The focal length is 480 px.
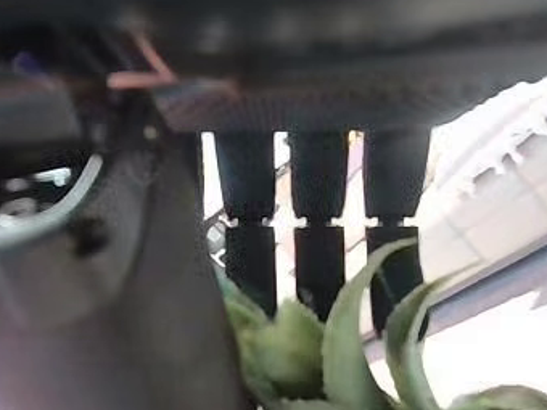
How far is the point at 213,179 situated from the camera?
124mm

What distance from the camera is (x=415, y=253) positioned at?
0.124 m

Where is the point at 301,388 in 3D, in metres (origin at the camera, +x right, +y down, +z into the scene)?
(0.006, 0.037, 0.094)

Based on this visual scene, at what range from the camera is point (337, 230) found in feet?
0.435

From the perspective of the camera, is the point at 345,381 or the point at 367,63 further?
the point at 345,381

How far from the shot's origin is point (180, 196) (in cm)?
6.2

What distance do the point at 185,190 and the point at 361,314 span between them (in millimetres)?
57

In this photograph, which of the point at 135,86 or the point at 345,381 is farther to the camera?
the point at 345,381

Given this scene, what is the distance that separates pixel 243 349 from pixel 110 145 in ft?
0.176

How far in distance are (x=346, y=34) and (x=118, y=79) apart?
0.024 meters

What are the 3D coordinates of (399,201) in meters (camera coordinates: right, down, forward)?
(0.032, 0.000, 0.125)

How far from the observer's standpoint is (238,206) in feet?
0.430

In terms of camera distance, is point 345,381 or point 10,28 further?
point 345,381

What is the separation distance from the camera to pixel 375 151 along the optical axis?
0.122 m

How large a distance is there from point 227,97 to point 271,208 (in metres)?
0.080

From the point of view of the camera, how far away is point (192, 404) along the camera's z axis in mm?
68

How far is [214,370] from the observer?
0.070 metres

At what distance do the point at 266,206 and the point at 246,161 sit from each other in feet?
0.045

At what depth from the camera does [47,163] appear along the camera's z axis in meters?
0.056

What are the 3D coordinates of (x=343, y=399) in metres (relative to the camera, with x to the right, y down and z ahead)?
(0.014, 0.038, 0.091)

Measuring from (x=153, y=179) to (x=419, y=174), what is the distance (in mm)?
83
